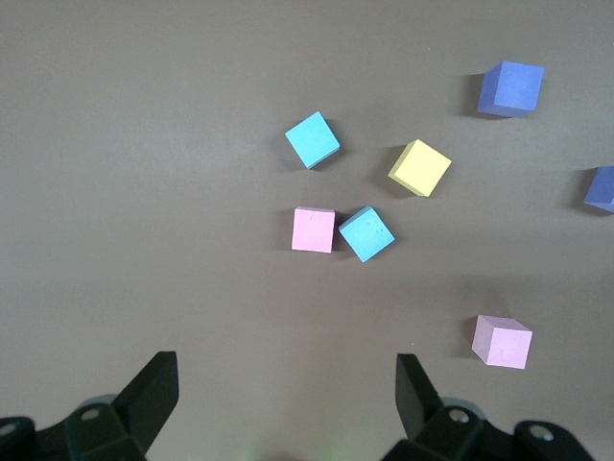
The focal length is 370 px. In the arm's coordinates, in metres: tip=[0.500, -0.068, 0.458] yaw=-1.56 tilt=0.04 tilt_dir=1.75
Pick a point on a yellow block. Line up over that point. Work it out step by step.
Yellow block: at (420, 165)
Going straight down, the gripper lands at: (314, 250)
Error right in the picture: about 0.156 m
Error up in the picture: about 0.123 m
Picture right, in the arm's axes = (cos(yaw), sin(yaw)) = (cos(-1.56), sin(-1.56)) = (0.011, -1.000)
Picture up, in the arm's axes = (-sin(yaw), cos(yaw)) = (1.000, 0.011)
Move = error right * picture right + error up * picture up = 0.156 * (0.011, -1.000) + 0.123 * (1.000, 0.011) = (0.125, -0.155) m
Target = tip + move = (0.500, -0.068) + (0.125, -0.155) = (0.625, -0.223) m
Length of the move = sqrt(0.125^2 + (-0.155)^2) = 0.199 m
Lined up before the move (within 0.02 m)? 0.199 >= 0.02, so no
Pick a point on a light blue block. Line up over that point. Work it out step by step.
Light blue block: at (312, 138)
Going straight down, the gripper lands at: (314, 250)
Error right in the picture: about 0.000 m
Error up in the picture: about 0.165 m
Picture right, in the arm's axes = (cos(yaw), sin(yaw)) = (cos(-1.56), sin(-1.56)) = (0.011, -1.000)
Picture up, in the arm's axes = (-sin(yaw), cos(yaw)) = (1.000, 0.011)
Move = error right * picture right + error up * picture up = 0.000 * (0.011, -1.000) + 0.165 * (1.000, 0.011) = (0.165, 0.002) m
Target = tip + move = (0.500, -0.068) + (0.165, 0.002) = (0.665, -0.066) m
Length of the move = sqrt(0.165^2 + 0.002^2) = 0.165 m
Lined up before the move (within 0.02 m)? 0.165 >= 0.02, so no
